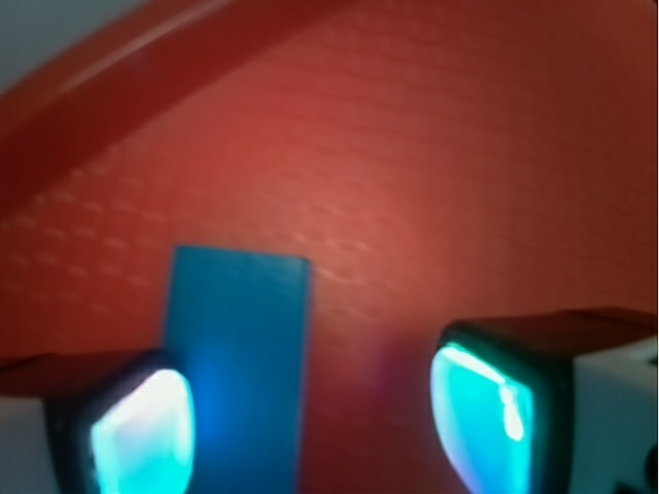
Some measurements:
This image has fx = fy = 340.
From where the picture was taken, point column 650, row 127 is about 11.2 cm away.
